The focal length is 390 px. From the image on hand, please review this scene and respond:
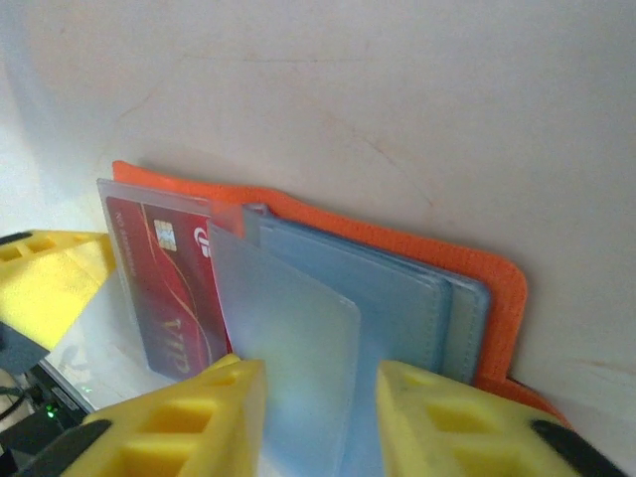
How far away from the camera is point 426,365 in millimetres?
88

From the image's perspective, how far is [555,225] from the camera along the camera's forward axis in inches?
2.88

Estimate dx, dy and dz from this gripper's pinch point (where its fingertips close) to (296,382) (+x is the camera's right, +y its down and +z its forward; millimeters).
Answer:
(-7, 10, 25)

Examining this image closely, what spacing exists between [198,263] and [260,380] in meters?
0.052

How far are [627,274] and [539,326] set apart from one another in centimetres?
1.9

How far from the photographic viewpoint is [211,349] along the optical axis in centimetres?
14.3

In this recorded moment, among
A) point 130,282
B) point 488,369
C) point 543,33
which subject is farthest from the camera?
point 130,282

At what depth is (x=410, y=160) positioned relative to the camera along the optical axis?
0.086 m

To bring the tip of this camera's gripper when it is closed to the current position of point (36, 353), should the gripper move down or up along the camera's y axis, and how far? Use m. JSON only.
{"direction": "down", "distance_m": 0.021}

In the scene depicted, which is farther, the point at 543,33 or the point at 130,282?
the point at 130,282

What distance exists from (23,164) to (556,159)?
11.05 inches

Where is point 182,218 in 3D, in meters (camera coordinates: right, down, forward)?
(-0.042, -0.006, 0.123)

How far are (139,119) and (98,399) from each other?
26.7 cm

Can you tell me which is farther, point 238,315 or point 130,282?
point 130,282

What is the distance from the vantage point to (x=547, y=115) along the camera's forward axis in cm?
6.8

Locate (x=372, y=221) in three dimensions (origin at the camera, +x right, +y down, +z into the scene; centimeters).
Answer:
(1.4, -0.4, 9.8)

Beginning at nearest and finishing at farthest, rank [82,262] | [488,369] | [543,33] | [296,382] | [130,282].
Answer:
[543,33] < [488,369] < [296,382] < [130,282] < [82,262]

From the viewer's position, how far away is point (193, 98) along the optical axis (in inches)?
4.85

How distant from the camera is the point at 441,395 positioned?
0.073 metres

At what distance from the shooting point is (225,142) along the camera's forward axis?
12.1 centimetres

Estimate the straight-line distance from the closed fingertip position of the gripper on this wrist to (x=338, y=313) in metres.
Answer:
0.016

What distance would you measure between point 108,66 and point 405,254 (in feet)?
0.433

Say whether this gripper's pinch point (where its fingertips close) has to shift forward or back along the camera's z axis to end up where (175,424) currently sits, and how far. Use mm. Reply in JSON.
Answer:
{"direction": "back", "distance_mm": 20}

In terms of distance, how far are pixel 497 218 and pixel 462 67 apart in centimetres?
3.0

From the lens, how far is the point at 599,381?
0.077 m

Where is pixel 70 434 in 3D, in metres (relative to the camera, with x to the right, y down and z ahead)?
(-0.039, 0.031, 0.061)

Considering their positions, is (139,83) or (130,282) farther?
(130,282)
